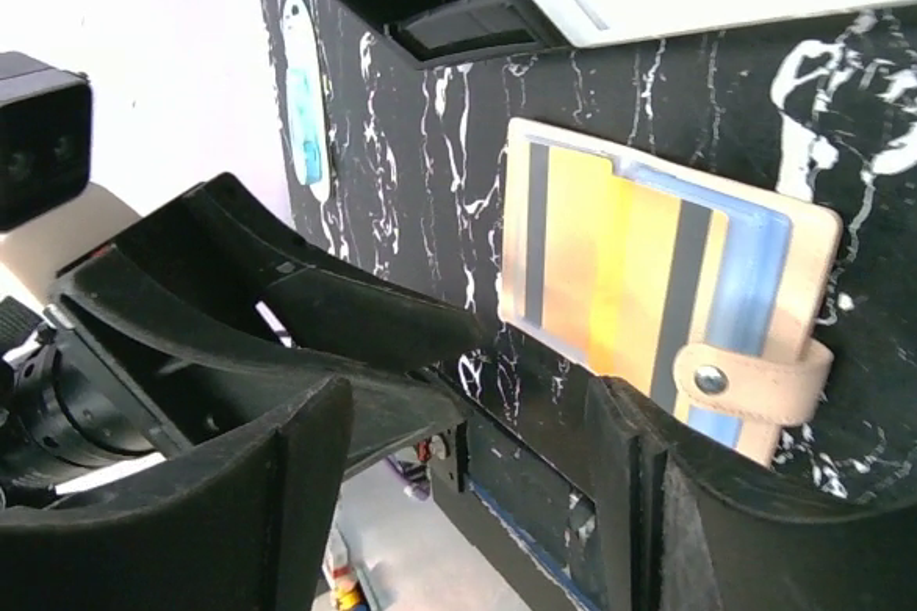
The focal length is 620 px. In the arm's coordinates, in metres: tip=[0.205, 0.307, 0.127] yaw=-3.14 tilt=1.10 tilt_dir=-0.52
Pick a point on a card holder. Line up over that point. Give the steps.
Card holder: at (651, 270)
Going straight down, the gripper lands at: (744, 302)
Offset right in the image ~ -0.040 m
Offset up in the image ~ -0.001 m
Image right, in the arm's axes = (cos(yaw), sin(yaw)) = (cos(-3.14), sin(-3.14)) = (-1.000, -0.002)
Image up, in the arm's axes = (-sin(yaw), cos(yaw)) = (0.002, -1.000)
Move = offset right * image right + offset up * image up = -0.040 * (-1.000, -0.002) + (-0.001) * (0.002, -1.000) = (0.040, 0.001) m
Target = tip + move = (0.205, 0.307) + (0.040, 0.001) = (0.245, 0.308) m
Length of the move = sqrt(0.040**2 + 0.001**2) = 0.040 m
Already lined up (within 0.02 m)? 0.040 >= 0.02, so no
